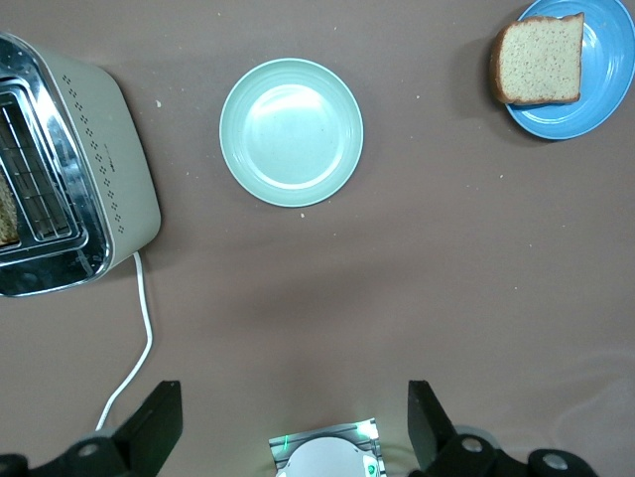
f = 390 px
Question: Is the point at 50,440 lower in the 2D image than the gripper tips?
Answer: yes

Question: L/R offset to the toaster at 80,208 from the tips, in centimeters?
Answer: left: 23.0

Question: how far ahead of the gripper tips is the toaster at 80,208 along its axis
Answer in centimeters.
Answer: 22.5

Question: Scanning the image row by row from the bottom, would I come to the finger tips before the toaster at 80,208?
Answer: yes

